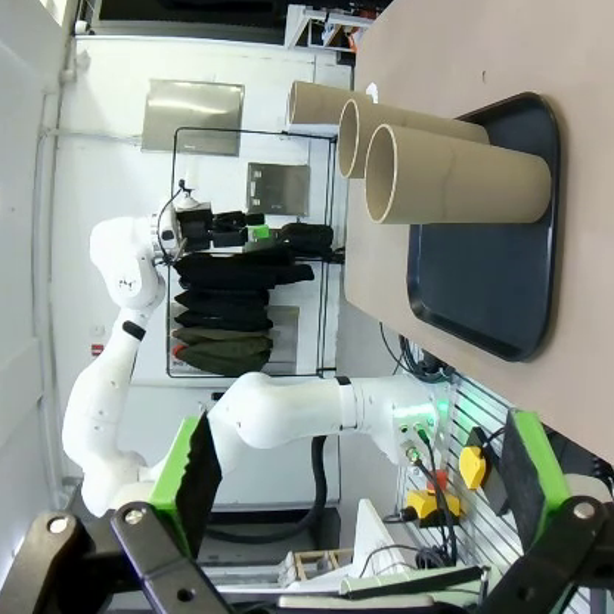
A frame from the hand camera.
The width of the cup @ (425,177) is 2.8 in.
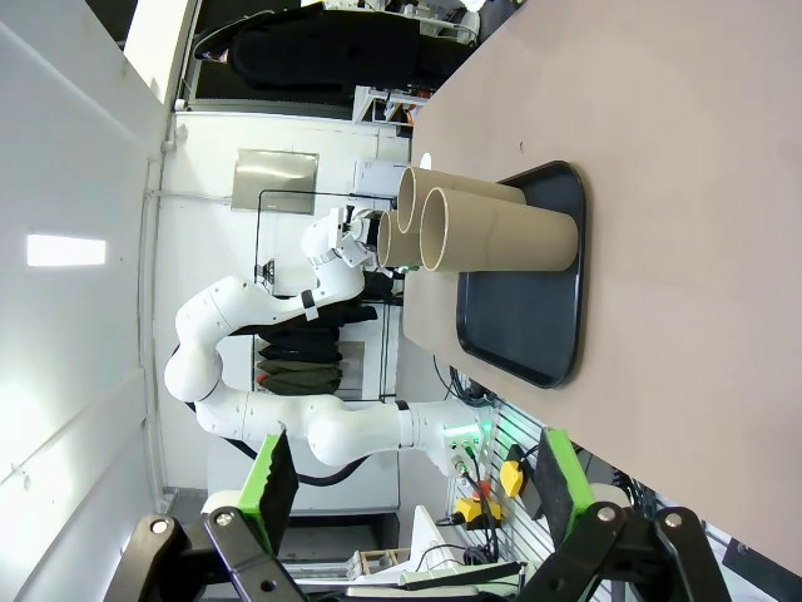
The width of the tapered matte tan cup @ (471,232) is 2.8 in.
